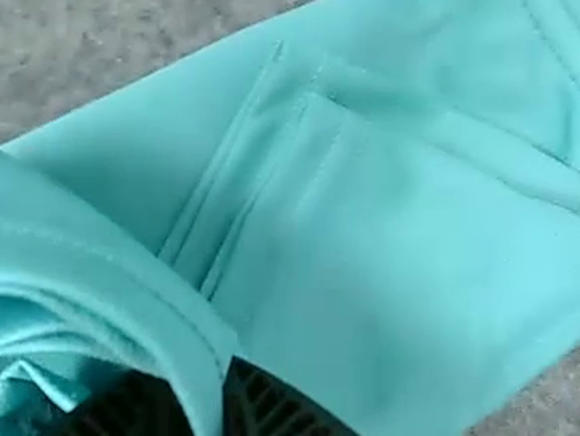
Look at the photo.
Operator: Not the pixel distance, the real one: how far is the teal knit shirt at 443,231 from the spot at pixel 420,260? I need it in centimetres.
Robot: 0.9 cm
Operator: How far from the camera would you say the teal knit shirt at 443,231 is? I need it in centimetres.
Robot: 18.9 cm
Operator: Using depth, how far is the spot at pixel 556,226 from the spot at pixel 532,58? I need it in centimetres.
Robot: 4.3 cm
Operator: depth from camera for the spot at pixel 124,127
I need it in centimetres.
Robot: 17.4 cm
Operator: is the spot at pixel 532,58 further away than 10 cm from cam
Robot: yes
